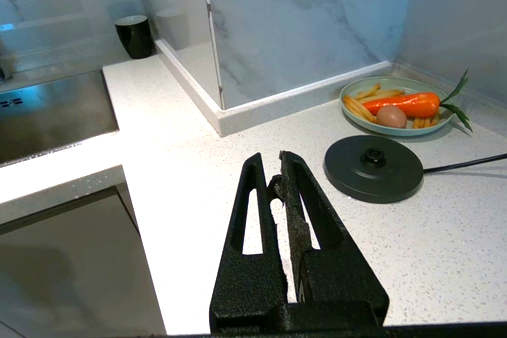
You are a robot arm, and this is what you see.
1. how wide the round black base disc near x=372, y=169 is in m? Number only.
0.134
